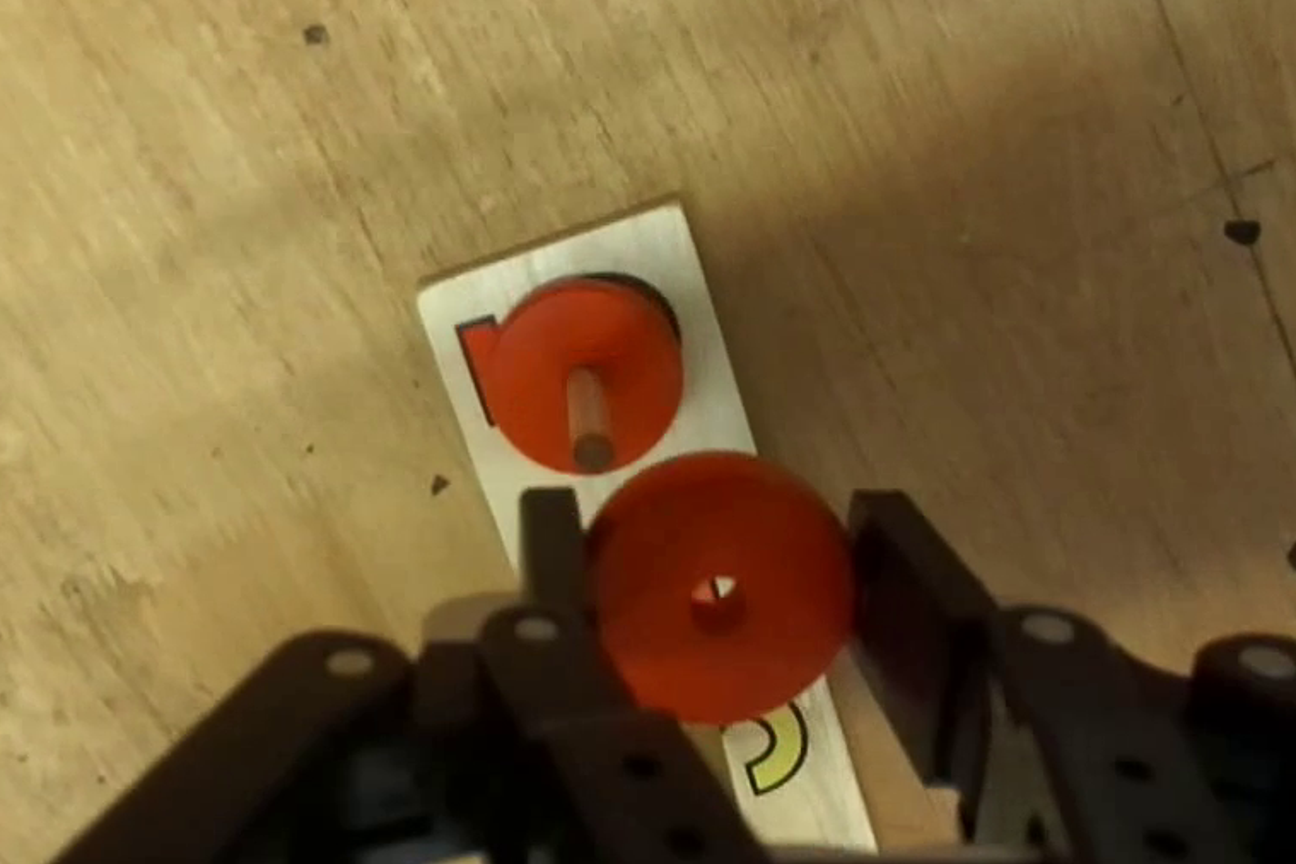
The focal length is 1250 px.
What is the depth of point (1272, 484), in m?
0.251
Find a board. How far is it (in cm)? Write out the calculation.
Pixel: (794, 782)
Endpoints: (459, 424), (720, 337)
Apparent span = sqrt((720 - 459)^2 + (424 - 337)^2) = 275 px
Actual span ≈ 5.5 cm
Depth = focal length * actual span / apparent span = 1250 * 5.5 / 275 = 25.0 cm
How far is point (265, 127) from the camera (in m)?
0.243
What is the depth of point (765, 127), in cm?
23.7
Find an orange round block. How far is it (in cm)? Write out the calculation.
Pixel: (718, 552)
Endpoints: (703, 452), (744, 719)
Apparent span = sqrt((744 - 703)^2 + (719 - 452)^2) = 270 px
Actual span ≈ 3.6 cm
Depth = focal length * actual span / apparent span = 1250 * 3.6 / 270 = 16.7 cm
